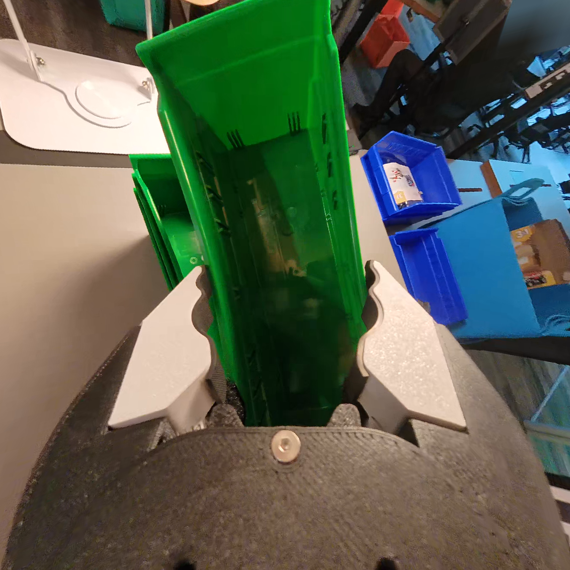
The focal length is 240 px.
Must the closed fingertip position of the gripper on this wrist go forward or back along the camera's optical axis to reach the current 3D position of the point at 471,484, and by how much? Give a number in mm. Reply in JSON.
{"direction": "back", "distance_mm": 104}

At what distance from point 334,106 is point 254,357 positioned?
0.170 metres

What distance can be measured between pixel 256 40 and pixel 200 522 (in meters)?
0.205

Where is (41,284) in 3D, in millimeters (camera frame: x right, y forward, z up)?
(-294, 289, 0)

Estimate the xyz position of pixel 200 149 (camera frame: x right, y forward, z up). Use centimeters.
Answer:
(-5.7, 16.3, 9.3)

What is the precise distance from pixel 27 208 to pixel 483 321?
3.259 feet

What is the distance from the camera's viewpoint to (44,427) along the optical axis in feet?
0.863

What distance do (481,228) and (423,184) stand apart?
0.860ft

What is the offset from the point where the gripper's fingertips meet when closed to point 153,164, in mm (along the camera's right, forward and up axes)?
(-129, 82, 102)

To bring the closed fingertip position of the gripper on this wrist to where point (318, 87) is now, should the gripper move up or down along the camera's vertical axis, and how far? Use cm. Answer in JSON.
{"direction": "up", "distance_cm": 11.5}

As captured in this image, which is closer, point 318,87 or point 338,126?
point 338,126

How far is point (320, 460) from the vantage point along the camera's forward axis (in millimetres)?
48

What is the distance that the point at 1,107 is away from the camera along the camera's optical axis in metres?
0.307

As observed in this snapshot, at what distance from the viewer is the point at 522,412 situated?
2.378 metres

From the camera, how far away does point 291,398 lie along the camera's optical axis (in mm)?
226

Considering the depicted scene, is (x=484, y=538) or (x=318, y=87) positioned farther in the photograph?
(x=318, y=87)

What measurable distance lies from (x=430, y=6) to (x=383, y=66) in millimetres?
1204

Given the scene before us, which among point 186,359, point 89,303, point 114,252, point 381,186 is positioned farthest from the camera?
point 381,186

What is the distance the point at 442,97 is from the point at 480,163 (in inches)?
24.67

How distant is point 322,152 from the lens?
18.4 centimetres

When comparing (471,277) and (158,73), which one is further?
(471,277)

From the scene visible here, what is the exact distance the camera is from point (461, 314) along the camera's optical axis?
708mm

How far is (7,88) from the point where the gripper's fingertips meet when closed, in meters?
0.467

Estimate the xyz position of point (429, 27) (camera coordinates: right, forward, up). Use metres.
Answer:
(2.039, 3.383, 3.639)

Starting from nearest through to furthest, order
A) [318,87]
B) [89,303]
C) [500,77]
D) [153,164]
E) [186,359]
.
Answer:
1. [186,359]
2. [318,87]
3. [153,164]
4. [89,303]
5. [500,77]

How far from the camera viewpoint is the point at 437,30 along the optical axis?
1299 mm

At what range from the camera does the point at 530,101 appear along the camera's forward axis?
97.0cm
